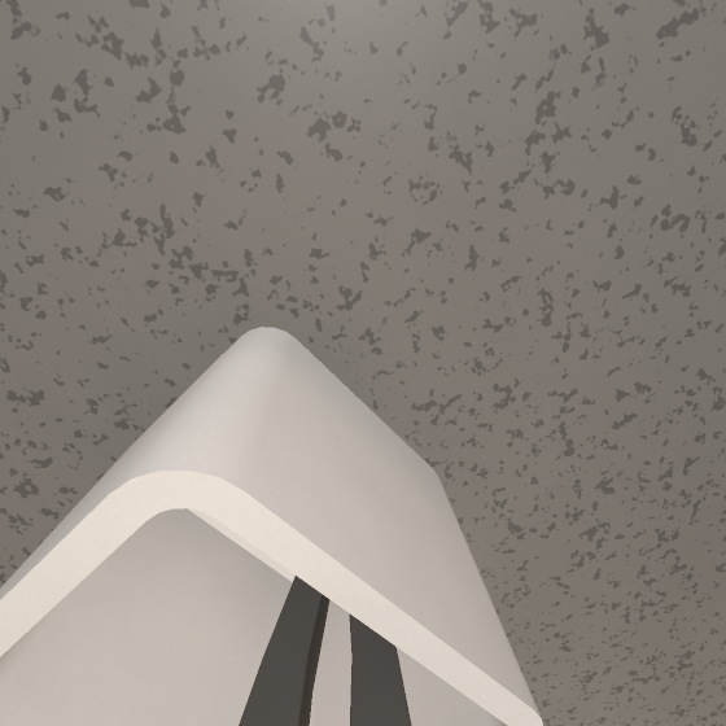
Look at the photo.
(1) Work out how far left or right the point at (320, 12) is from the claw. Use m.
Solution: 0.005 m to the left.
(2) What two moves in the plane perpendicular to the gripper's axis would put the TCP in line with the bin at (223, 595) (m)?
Solution: 0.040 m to the left, 0.028 m down.
(3) left or right of the gripper, the point at (504, 293)?
Solution: Right.
